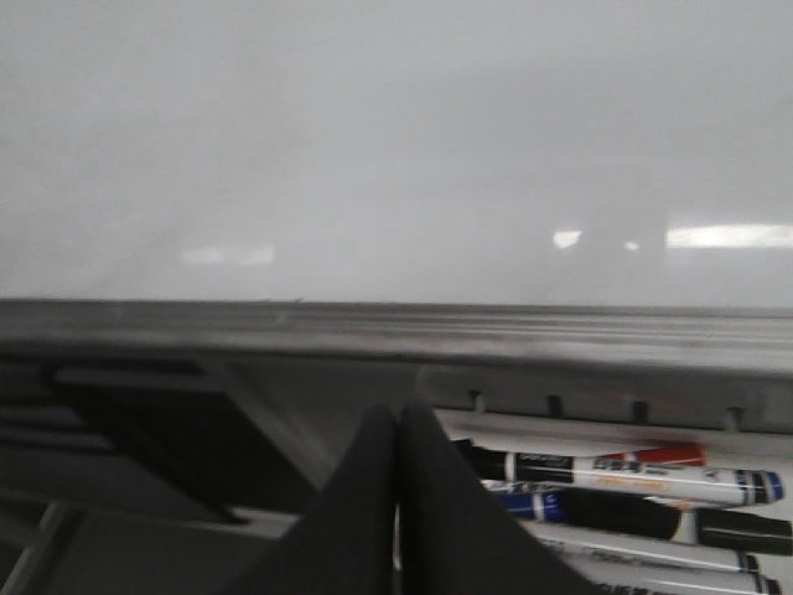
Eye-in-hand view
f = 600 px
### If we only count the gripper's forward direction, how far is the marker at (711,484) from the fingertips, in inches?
5.2 in

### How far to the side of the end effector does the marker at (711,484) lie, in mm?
Right: 144 mm

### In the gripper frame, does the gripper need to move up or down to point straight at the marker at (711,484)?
Down

